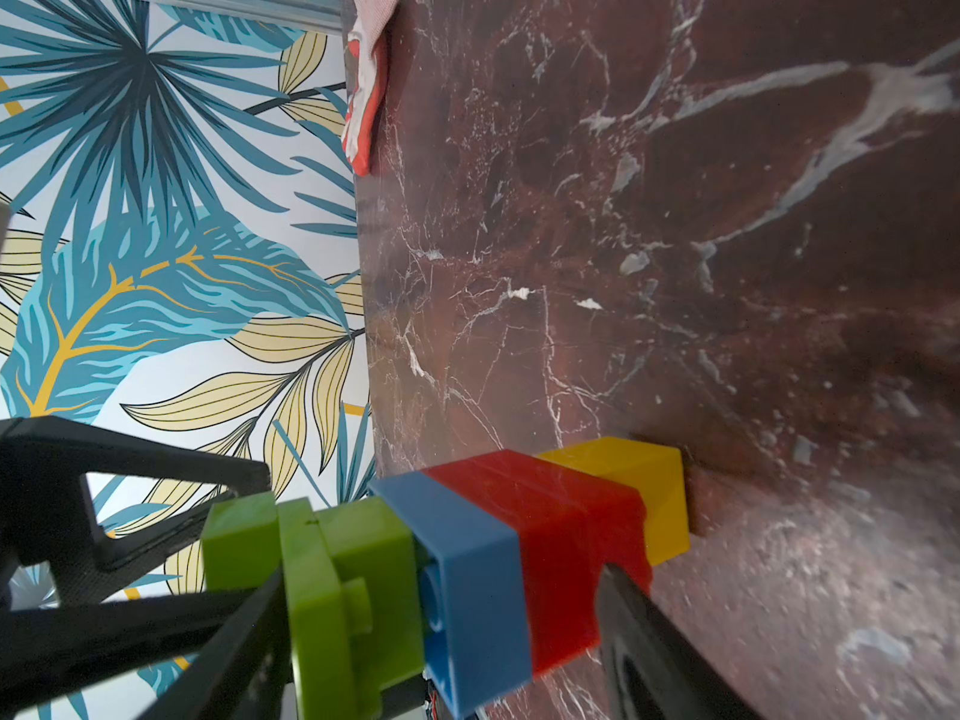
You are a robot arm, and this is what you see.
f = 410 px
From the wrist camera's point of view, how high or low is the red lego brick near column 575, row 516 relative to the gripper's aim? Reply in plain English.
1.0 cm up in the wrist view.
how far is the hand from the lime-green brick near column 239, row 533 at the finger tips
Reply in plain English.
My estimate: 5.8 cm.
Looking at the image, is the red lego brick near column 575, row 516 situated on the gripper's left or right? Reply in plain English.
Should be right.
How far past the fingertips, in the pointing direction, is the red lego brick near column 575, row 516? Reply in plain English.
I'd say 1.1 cm.
